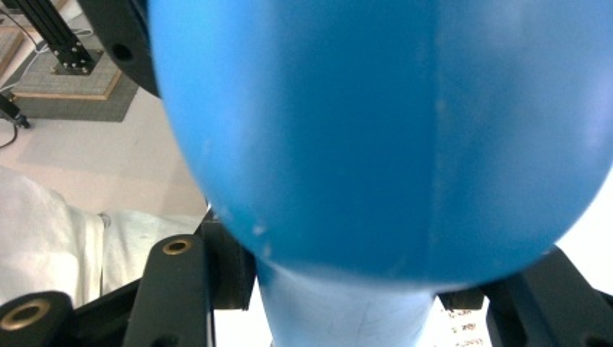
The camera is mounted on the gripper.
Prompt: How far does the spot at pixel <184, 281> lie from the point of view of this shot?
Response: 6.4 cm

Prompt: What distance is the spot at pixel <57, 327> from the camera at?
Response: 5.7 cm

Prompt: Compute the norm of the vector from the spot at pixel <184, 281> to the spot at pixel <57, 327>.
Response: 2.3 cm

Prompt: Of the two, the spot at pixel <226, 302> and the spot at pixel <84, 45>, which is closest to the camera?
Response: the spot at pixel <226, 302>

Prompt: Find the distance between the spot at pixel <74, 48> and the camera.
Response: 131.5 cm

Prompt: I need to know which of the spot at pixel <126, 313> and the spot at pixel <165, 146> is farther from the camera.
Response: the spot at pixel <165, 146>

